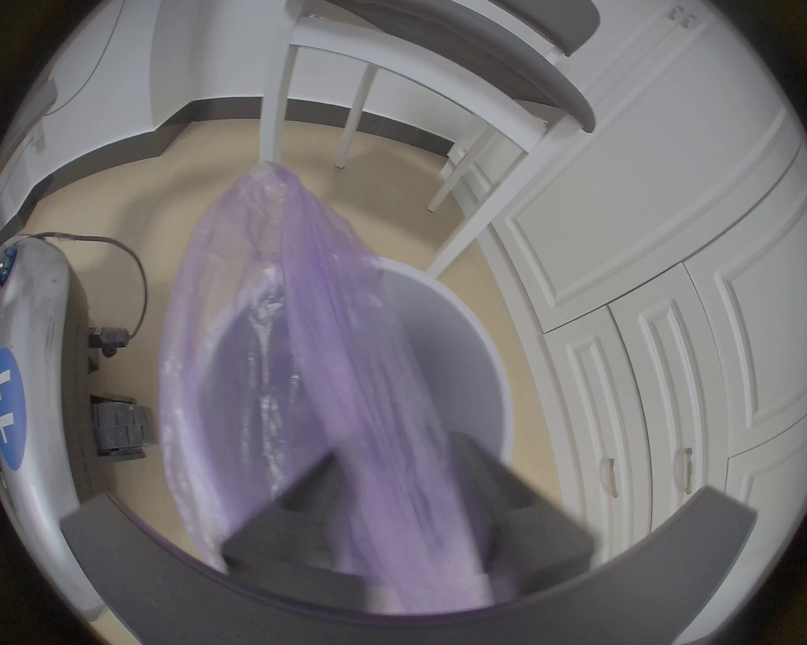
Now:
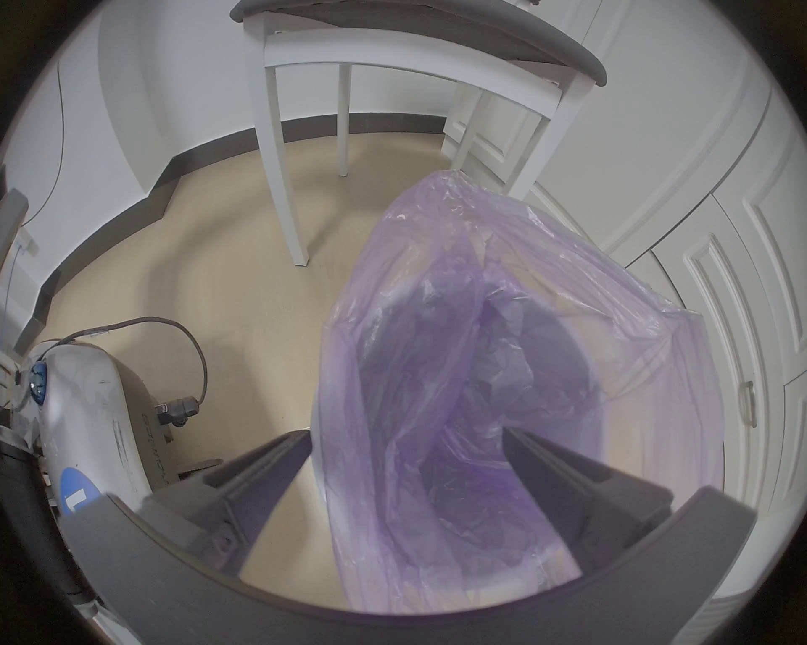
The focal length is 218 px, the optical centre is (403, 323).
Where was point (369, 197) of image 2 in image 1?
[355, 193]
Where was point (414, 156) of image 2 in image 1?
[412, 169]
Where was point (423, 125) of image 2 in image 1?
[433, 144]
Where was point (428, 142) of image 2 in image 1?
[431, 161]
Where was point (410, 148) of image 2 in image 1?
[412, 161]
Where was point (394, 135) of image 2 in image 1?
[401, 145]
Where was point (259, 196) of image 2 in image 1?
[253, 162]
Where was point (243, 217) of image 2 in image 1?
[231, 177]
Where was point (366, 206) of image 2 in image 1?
[349, 201]
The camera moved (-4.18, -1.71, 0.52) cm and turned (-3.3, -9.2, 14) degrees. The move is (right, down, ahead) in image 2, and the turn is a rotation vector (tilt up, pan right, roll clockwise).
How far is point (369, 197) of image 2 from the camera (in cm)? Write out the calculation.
In image 1: (355, 193)
Lens distortion: too large to triangulate
Depth by eye ≈ 55.5 cm
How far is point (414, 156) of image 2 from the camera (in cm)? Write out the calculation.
In image 1: (412, 169)
Lens distortion: too large to triangulate
Depth by eye ≈ 71.3 cm
